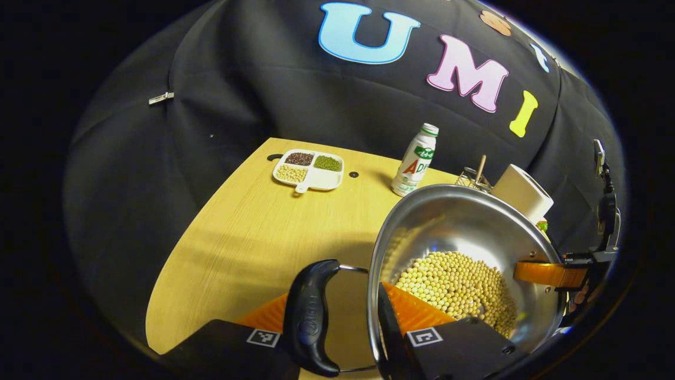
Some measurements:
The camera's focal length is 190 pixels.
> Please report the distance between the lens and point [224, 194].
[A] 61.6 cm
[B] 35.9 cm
B
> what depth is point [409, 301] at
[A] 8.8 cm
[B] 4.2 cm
A
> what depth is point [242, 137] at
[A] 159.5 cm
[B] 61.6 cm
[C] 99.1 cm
B
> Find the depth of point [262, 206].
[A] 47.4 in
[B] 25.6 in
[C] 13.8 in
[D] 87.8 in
C
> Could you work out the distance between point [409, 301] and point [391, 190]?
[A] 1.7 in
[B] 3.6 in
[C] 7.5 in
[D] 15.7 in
D
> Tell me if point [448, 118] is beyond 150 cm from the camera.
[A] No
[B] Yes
A
